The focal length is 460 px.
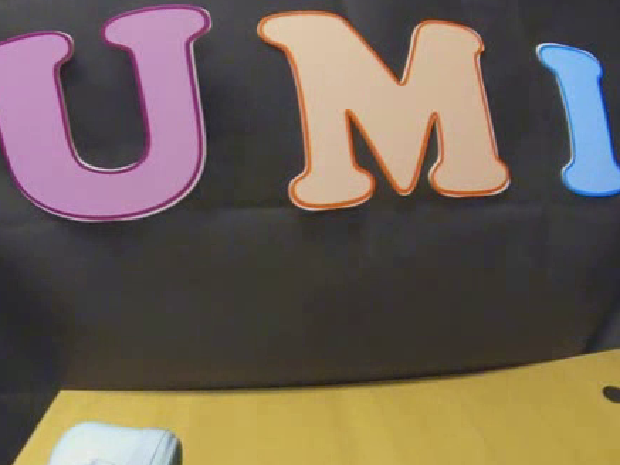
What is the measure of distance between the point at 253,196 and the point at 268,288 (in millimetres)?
148

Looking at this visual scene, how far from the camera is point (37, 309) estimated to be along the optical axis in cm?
56.5

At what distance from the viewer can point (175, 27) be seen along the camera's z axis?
50.3 centimetres

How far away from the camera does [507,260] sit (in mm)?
711

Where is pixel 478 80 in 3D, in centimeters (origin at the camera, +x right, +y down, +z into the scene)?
(27.0, -25.9, 61.4)

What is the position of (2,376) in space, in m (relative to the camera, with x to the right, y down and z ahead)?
(-0.495, 0.263, 0.580)

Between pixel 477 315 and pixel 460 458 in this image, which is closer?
pixel 460 458

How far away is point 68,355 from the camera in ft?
1.956

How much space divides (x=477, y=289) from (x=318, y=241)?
29.4cm

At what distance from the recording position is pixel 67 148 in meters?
0.515

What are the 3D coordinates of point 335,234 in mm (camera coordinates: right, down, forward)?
(36, 2, 626)

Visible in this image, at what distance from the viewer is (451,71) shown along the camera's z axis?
0.601m

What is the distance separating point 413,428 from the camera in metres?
0.589

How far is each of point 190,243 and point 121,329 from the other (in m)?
0.185

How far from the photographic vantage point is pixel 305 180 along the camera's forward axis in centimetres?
59.5

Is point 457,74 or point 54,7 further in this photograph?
point 457,74

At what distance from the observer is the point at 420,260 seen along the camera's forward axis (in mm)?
669

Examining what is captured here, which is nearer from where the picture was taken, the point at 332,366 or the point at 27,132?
the point at 27,132

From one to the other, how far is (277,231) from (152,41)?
1.054ft

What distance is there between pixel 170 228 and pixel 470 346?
0.547 m

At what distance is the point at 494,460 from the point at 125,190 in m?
0.643
